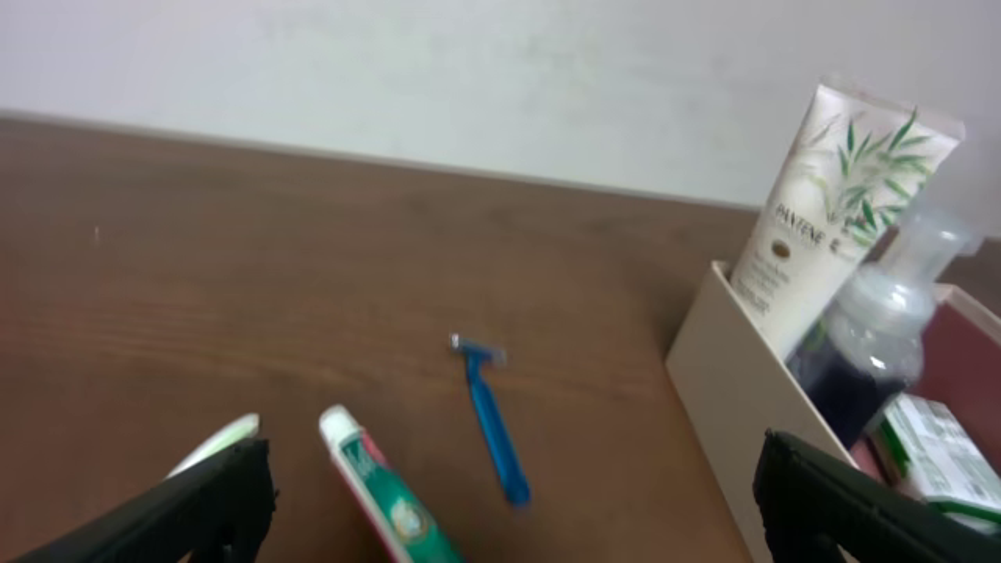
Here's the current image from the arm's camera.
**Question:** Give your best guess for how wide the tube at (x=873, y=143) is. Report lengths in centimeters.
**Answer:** The tube at (x=873, y=143) is approximately 5.8cm in width.

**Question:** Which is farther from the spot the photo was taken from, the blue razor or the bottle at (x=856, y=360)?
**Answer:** Of the blue razor and the bottle at (x=856, y=360), the one farther from the camera is the blue razor.

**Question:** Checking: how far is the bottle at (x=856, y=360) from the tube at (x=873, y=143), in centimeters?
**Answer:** The direct distance between the bottle at (x=856, y=360) and the tube at (x=873, y=143) works out to 11.2cm.

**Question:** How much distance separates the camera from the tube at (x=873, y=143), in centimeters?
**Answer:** The camera is separated from the tube at (x=873, y=143) by 23.6cm.

